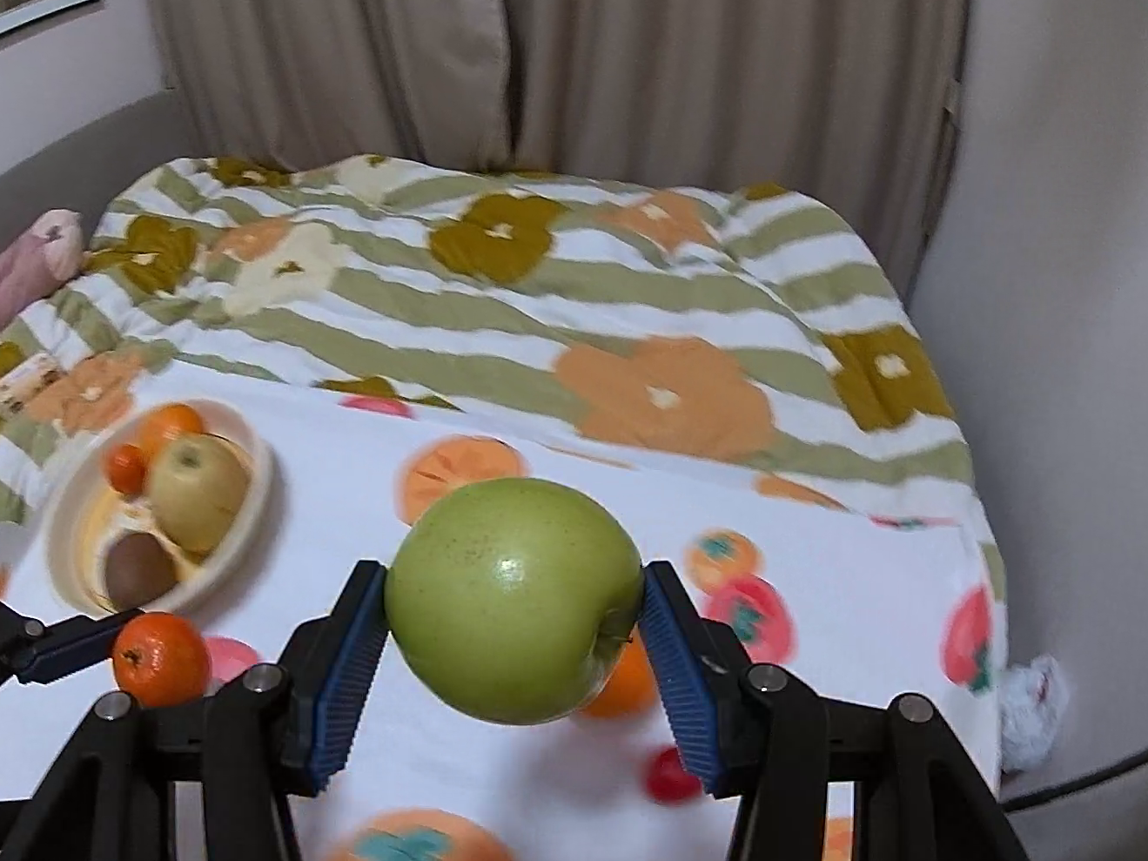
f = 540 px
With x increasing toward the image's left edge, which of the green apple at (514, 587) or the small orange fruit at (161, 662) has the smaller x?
The green apple.
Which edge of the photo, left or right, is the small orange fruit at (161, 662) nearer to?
Left.
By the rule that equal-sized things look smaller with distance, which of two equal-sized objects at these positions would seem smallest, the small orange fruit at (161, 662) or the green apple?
The small orange fruit.
